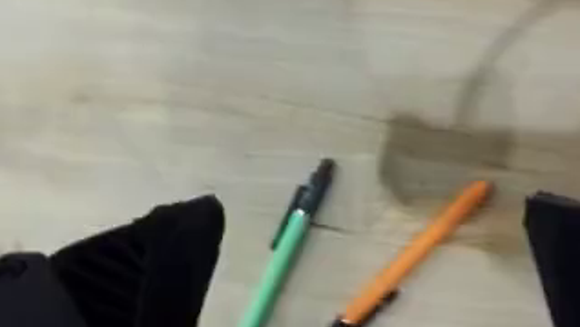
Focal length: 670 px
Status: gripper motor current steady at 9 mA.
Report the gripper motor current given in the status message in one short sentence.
The gripper motor current is 9 mA.
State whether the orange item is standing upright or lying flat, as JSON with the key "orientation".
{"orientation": "lying flat"}
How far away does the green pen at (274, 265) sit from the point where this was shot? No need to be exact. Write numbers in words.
thirty-nine centimetres
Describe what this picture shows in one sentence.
A green pen with a black end and an orange pen lie on a pale wood-grain surface, with the dark fingers of a gripper at the edges of the view.
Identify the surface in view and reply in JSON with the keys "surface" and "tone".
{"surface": "wood-grain", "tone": "light"}
